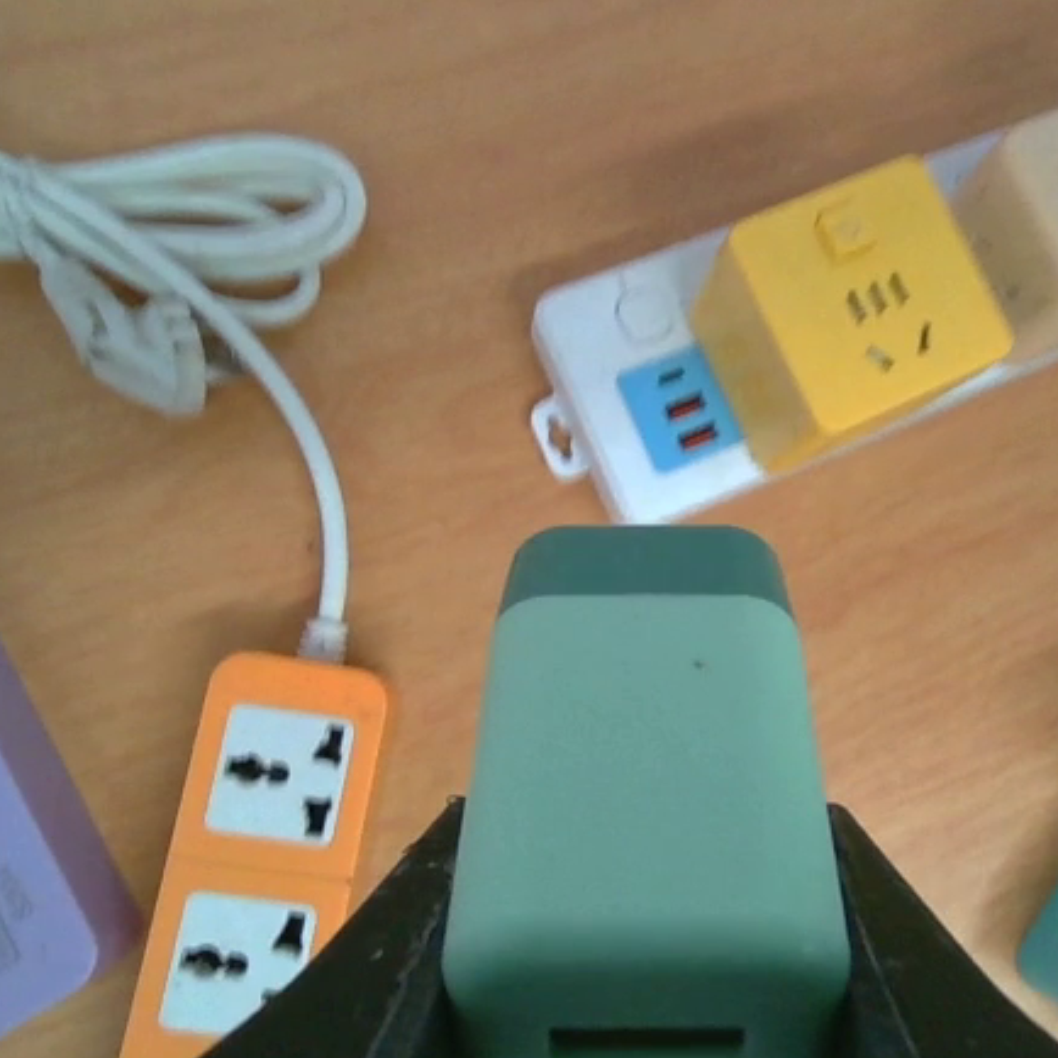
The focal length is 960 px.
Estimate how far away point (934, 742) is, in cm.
31.4
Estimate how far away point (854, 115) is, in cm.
35.1
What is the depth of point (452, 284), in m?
0.319
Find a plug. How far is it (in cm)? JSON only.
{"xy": [842, 305], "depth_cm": 23.9}
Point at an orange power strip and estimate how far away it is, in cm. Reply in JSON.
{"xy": [291, 737], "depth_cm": 26.0}
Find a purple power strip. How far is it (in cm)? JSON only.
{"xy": [3, 903], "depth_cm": 24.3}
